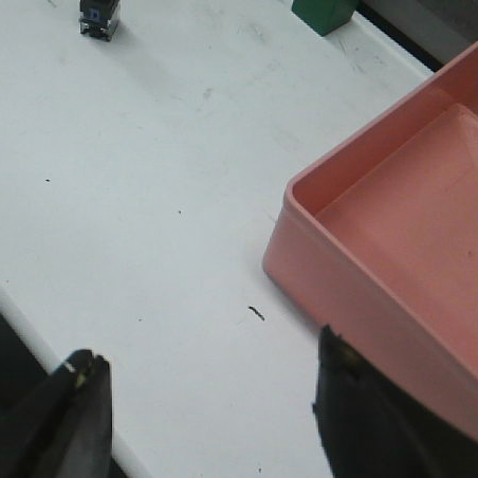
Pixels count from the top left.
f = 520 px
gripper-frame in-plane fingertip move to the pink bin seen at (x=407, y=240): right: 0.167 m, down: 0.081 m
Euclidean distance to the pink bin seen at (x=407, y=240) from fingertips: 0.363 m
